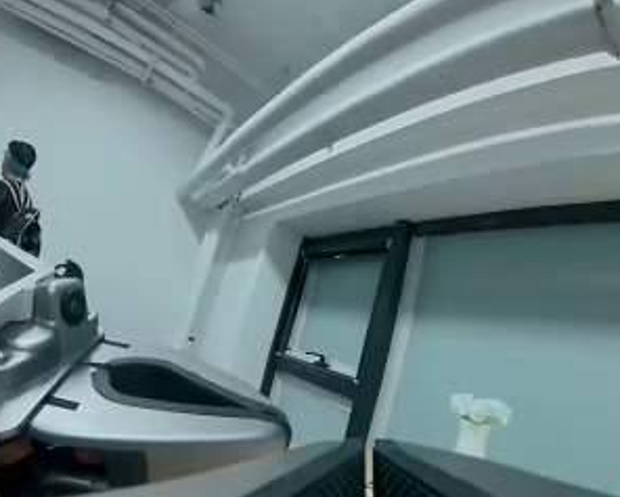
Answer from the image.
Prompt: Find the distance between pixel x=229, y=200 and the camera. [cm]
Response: 264.2 cm

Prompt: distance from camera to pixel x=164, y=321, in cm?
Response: 250.7 cm

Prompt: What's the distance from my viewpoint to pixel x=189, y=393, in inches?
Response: 5.9 in

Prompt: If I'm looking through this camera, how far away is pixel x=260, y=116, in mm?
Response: 1523 mm

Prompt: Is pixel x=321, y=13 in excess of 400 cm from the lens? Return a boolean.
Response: false

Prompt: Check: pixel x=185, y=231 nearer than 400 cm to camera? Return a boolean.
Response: true

